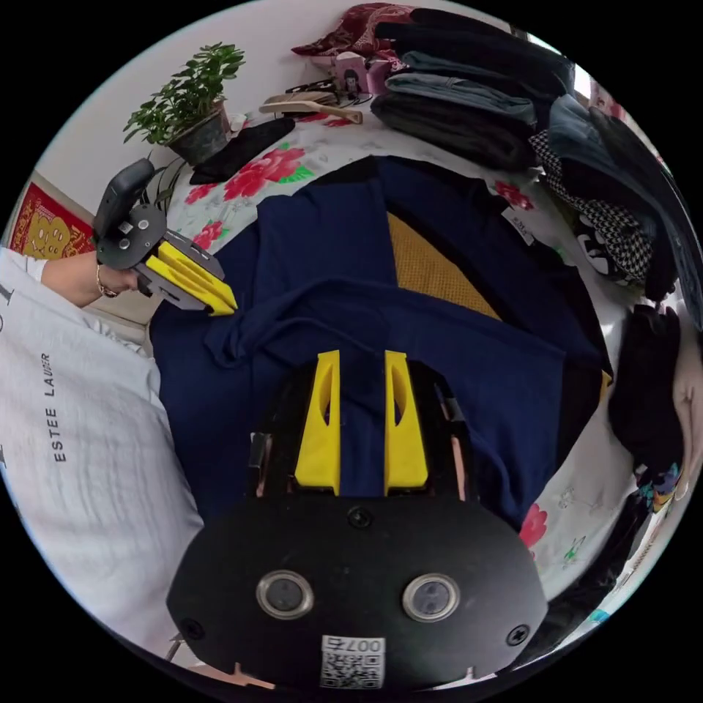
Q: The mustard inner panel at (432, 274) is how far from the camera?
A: The mustard inner panel at (432, 274) sits about 21.3 cm away.
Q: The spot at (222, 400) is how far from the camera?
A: The spot at (222, 400) sits about 22.2 cm away.
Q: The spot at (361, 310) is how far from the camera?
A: The spot at (361, 310) sits about 21.5 cm away.
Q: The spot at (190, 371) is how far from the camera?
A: The spot at (190, 371) sits about 23.6 cm away.
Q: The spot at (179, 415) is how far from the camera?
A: The spot at (179, 415) sits about 23.1 cm away.
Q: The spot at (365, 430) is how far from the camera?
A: The spot at (365, 430) sits about 19.5 cm away.
